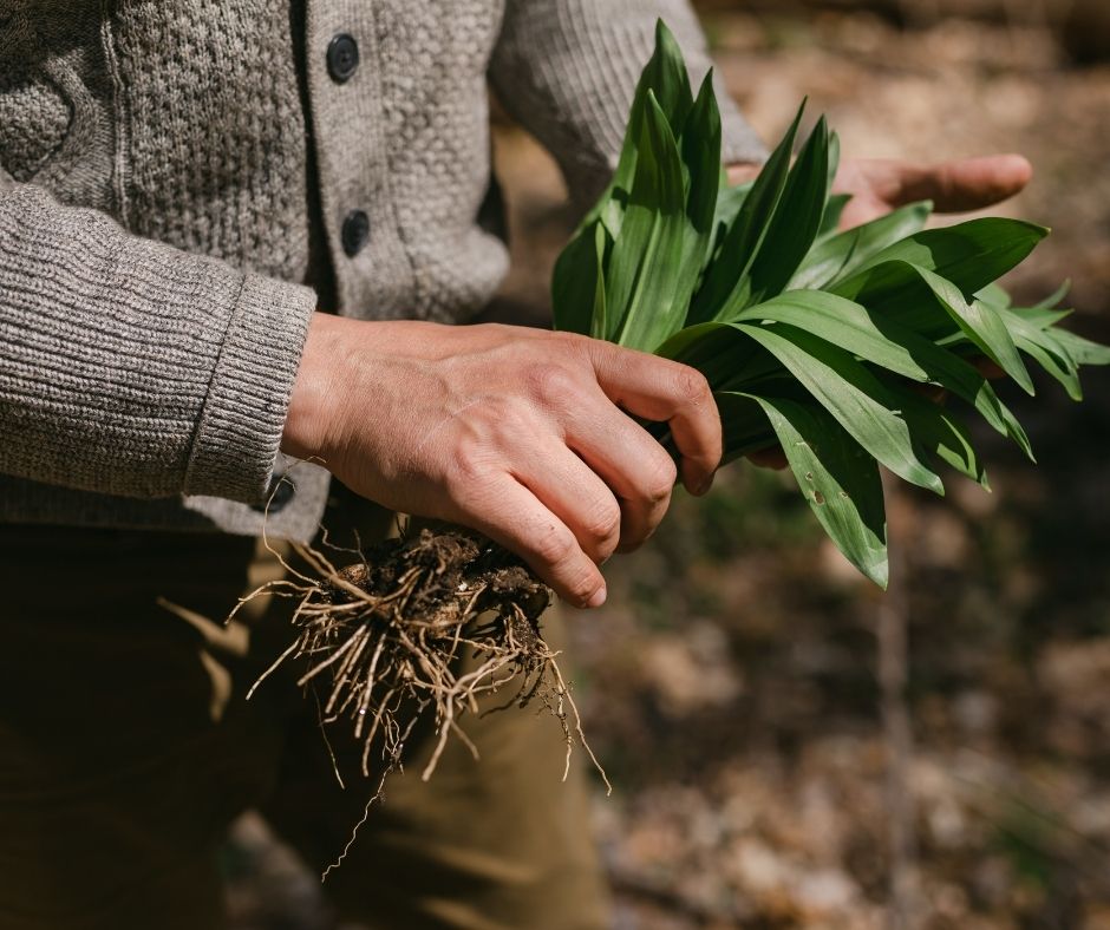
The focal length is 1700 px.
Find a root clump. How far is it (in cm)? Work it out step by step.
Location: (420, 640)
Edges: (243, 601), (555, 654)
Span in pixels = sqrt((555 - 243)^2 + (654 - 601)^2) = 316 px
Real span: about 11.4 cm
Distance from the camera = focal length * real span / span in pixels = 1700 * 11.4 / 316 = 61.3 cm
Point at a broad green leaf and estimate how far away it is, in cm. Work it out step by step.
Location: (888, 349)
Edges: (775, 298), (1027, 437)
Span in pixels = sqrt((1027 - 775)^2 + (437 - 298)^2) = 288 px
Real span: about 10.6 cm
Distance from the camera = focal length * real span / span in pixels = 1700 * 10.6 / 288 = 62.6 cm
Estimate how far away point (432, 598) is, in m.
0.609
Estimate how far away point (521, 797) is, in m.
0.795
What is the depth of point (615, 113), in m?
0.727
